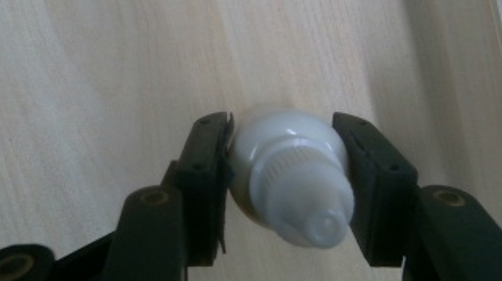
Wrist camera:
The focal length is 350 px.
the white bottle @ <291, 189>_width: 2.7 centimeters
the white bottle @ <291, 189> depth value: 7.2 centimeters
